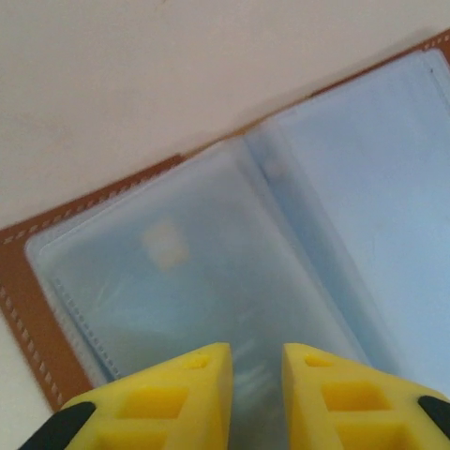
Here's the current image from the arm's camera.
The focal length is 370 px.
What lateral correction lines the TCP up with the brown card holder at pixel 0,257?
Left 67 millimetres.
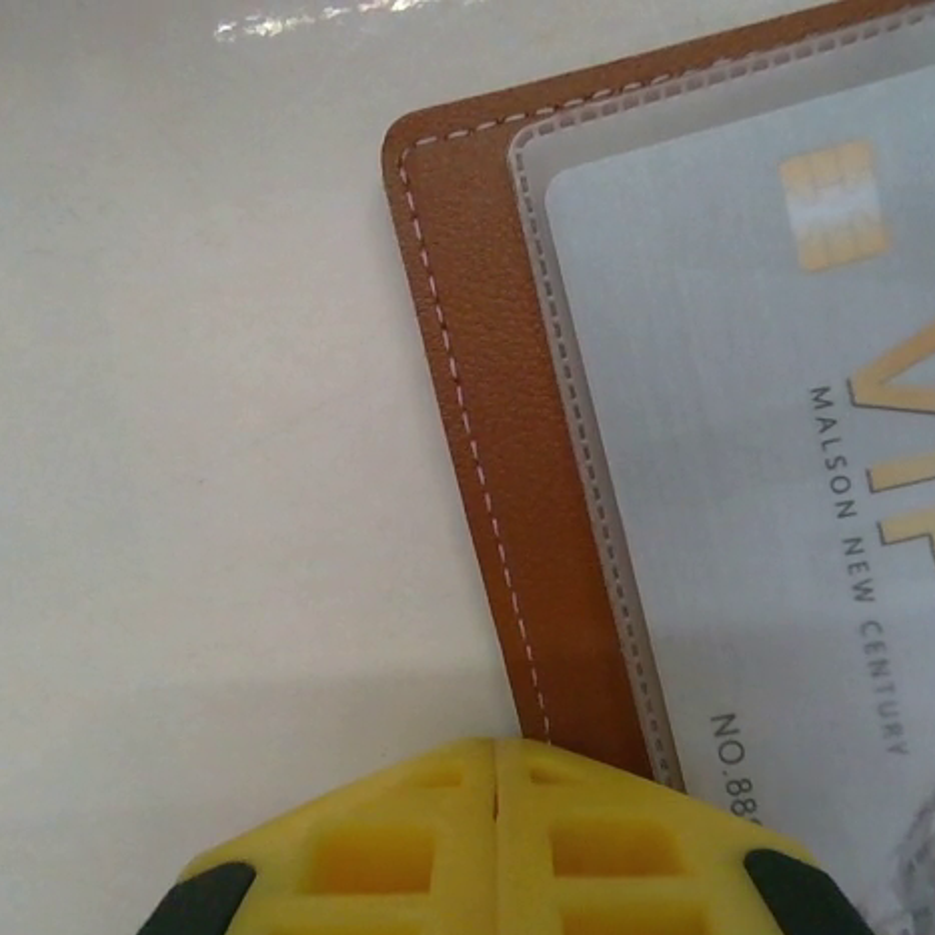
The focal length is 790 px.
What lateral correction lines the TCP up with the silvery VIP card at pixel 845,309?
Right 34 millimetres.
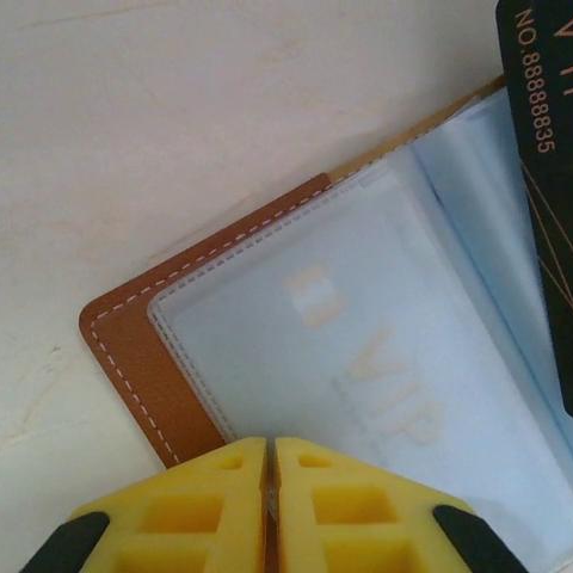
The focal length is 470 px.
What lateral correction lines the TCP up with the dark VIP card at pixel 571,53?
Right 50 millimetres.
